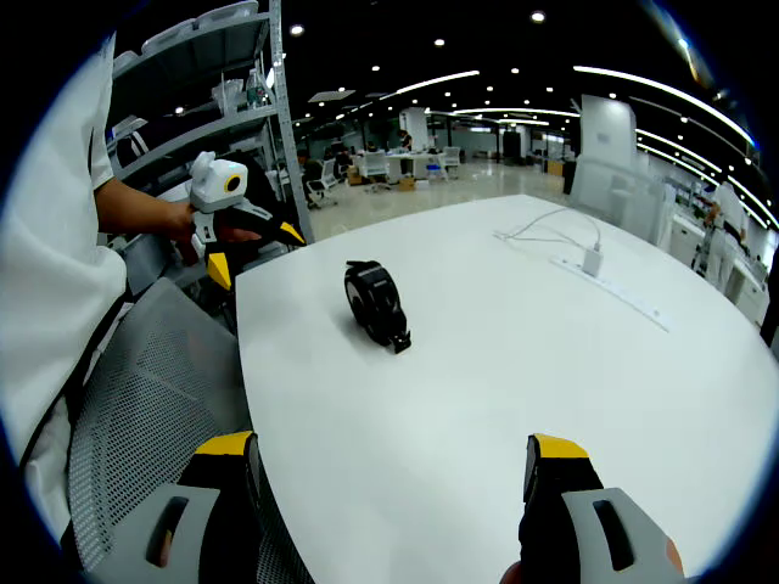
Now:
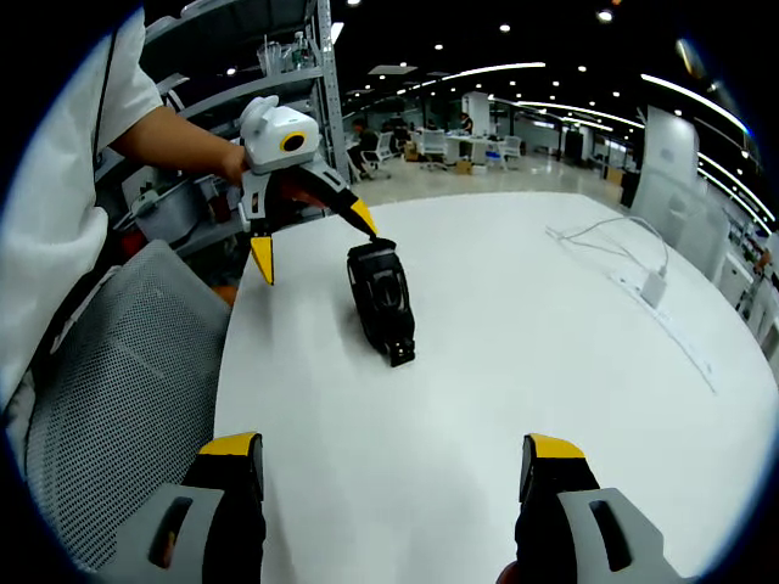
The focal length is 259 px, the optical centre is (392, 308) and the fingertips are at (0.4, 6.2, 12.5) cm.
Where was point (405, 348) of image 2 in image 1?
[403, 338]
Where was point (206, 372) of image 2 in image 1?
[231, 394]
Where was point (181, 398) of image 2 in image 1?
[217, 417]
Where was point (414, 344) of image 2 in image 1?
[409, 334]
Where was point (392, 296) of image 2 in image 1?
[390, 298]
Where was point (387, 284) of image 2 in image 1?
[385, 290]
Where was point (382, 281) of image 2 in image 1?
[381, 289]
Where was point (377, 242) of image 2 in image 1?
[362, 263]
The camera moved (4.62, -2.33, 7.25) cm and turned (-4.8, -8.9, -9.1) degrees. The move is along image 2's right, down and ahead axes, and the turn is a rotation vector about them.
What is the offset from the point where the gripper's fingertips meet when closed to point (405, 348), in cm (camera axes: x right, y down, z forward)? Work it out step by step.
Same point in image 1: (403, 338)
Lens distortion: small
With the camera's turn undone = (403, 338) rotated by (4.8, 8.9, 9.1) degrees = (440, 321)
Parallax in x = 440 - 405 = 35 px
Pixels from centre = 440 - 392 = 48 px
Depth = (focal length * move right - pixels from centre * move ahead) / parallax = (259 * 4.62 - 48 * 7.25) / 35 = (1196.58 - 348) / 35 = 848.58 / 35 = 24.2 cm
Right of the camera = (x - centre x) * depth / focal length = (405 - 392) * 24.2 / 259 = 1.2 cm
Down from the camera = (y - centre y) * depth / focal length = (348 - 308) * 24.2 / 259 = 3.7 cm
Offset = (right, down, depth) - fingertips = (1.2, 3.7, 24.2) - (0.4, 6.2, 12.5) = (0.8, -2.5, 11.7) cm
Would closing now pinch that exact spot? no
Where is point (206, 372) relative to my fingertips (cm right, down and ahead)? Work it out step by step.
Same point in image 1: (231, 394)
Lens distortion: too large to triangulate
Depth: about 25.4 cm
Right of the camera: about -23.3 cm
Down from the camera: about 8.0 cm
Offset = (right, down, depth) - fingertips = (-23.3, 8.0, 25.4) - (0.4, 6.2, 12.5) = (-23.7, 1.8, 12.9) cm
Would closing now pinch that exact spot? no
